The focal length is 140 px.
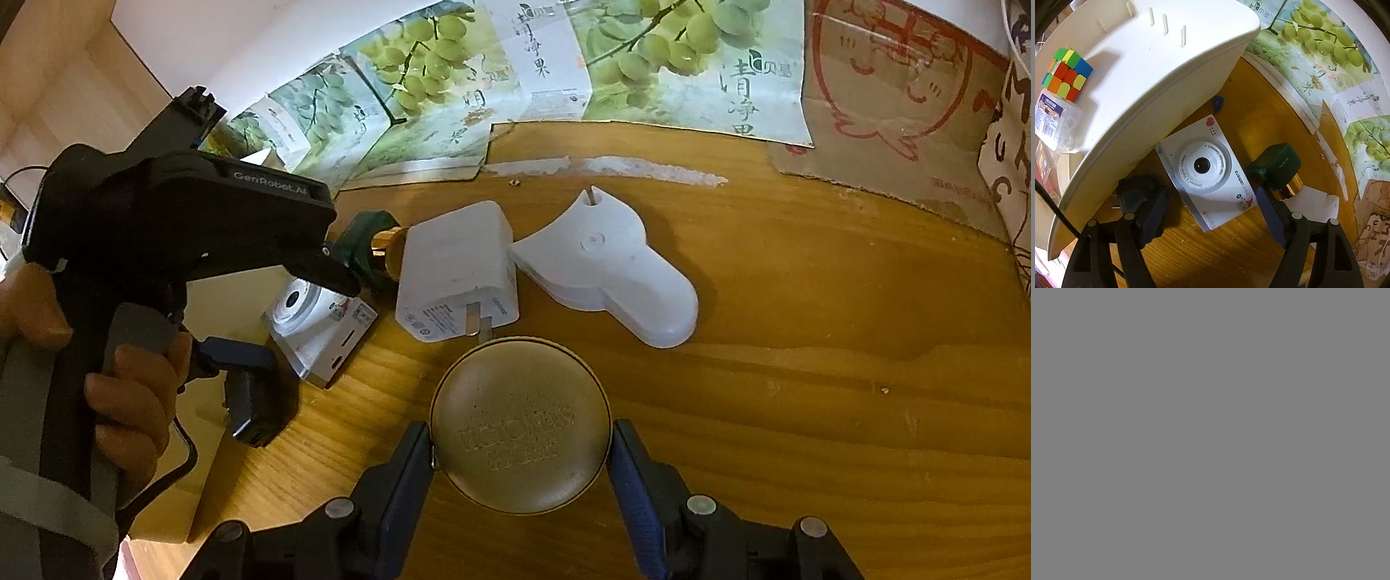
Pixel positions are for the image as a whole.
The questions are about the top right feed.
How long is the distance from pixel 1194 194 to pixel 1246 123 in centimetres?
8.5

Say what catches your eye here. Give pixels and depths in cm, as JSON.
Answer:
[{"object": "white bin", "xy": [1155, 71], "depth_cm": 13.4}]

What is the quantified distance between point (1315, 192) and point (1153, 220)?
14.7 cm

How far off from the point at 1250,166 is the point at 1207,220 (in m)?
0.06

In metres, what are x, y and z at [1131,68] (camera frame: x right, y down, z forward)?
(-0.096, -0.091, 0.132)

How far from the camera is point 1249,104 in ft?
0.47

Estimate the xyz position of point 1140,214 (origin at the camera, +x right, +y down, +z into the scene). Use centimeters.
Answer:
(-4.4, 4.2, 7.0)

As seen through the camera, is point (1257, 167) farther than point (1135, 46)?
No

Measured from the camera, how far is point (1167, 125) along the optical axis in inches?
3.99

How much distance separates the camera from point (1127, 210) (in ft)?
0.32

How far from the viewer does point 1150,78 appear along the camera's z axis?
5.22 inches

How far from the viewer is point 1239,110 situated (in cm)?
14.0

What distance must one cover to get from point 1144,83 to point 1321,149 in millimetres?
231

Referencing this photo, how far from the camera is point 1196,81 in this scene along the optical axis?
70 mm

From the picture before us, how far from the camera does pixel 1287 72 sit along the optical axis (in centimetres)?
15.2

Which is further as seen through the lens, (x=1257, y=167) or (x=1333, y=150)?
(x=1333, y=150)

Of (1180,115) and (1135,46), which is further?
(1135,46)

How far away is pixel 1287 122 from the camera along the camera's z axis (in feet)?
0.48
